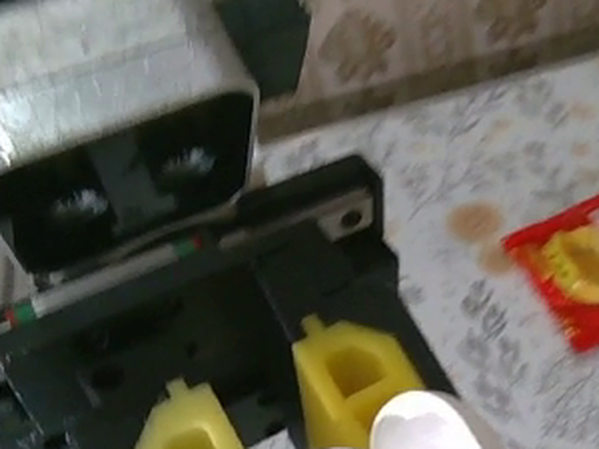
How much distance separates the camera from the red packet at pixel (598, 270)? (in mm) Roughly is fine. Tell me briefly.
467 mm or so.
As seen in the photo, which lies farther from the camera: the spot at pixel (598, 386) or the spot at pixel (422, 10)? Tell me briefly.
The more distant is the spot at pixel (422, 10).
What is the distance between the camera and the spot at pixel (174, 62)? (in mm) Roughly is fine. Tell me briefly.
I'd say 114 mm.
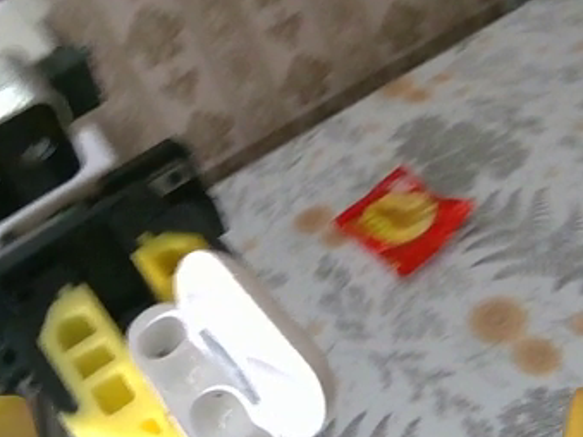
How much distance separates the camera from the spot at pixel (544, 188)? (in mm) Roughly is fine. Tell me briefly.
559 mm or so.
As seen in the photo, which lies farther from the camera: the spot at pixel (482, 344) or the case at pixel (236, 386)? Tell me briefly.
The more distant is the spot at pixel (482, 344).
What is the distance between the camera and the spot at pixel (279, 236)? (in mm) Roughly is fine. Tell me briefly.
I'd say 642 mm.
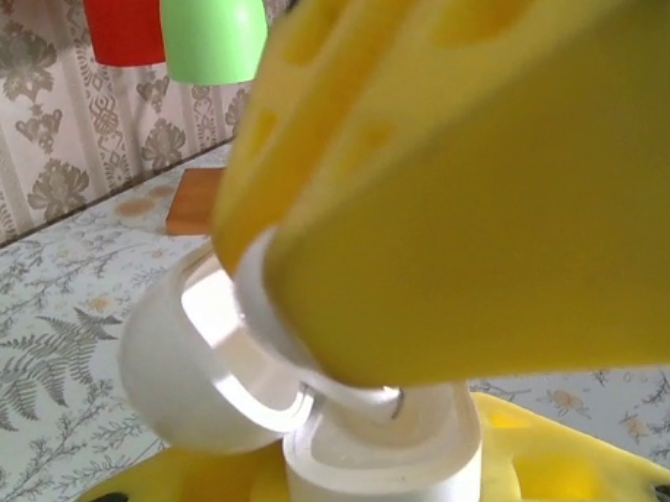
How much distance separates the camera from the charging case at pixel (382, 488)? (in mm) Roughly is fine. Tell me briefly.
53 mm or so.
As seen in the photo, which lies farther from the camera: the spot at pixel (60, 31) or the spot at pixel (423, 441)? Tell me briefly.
The more distant is the spot at pixel (60, 31).
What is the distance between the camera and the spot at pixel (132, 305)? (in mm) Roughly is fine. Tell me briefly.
I'd say 496 mm.
